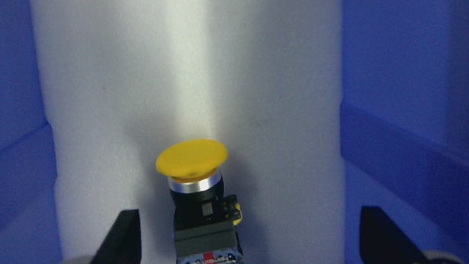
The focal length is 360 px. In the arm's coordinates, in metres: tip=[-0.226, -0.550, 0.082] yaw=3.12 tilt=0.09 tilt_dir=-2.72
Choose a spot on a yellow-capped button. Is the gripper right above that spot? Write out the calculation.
Yellow-capped button: at (190, 160)
Where the gripper would land: (233, 174)
Error right in the image: about -0.025 m
Error up in the image: about 0.016 m
Image right, in the arm's axes = (cos(yaw), sin(yaw)) = (cos(3.12), sin(3.12)) = (-1.000, 0.022)
Image up, in the arm's axes = (-sin(yaw), cos(yaw)) = (-0.022, -1.000)
Move = error right * image right + error up * image up = -0.025 * (-1.000, 0.022) + 0.016 * (-0.022, -1.000) = (0.025, -0.017) m
Target = tip + move = (-0.226, -0.550) + (0.025, -0.017) = (-0.201, -0.567) m
Length of the move = sqrt(0.025^2 + (-0.017)^2) = 0.030 m
Lined up (within 0.02 m)? 0.030 >= 0.02, so no
